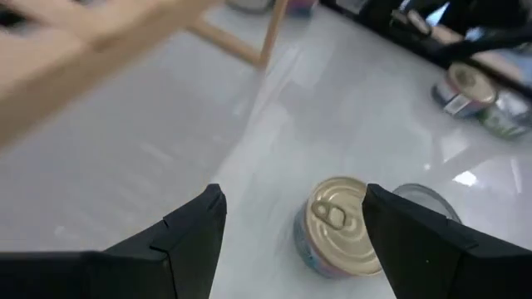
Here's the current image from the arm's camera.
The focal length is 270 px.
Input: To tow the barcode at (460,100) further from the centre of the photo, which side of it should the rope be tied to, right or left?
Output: Right.
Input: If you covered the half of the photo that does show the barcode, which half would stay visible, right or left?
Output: Left.
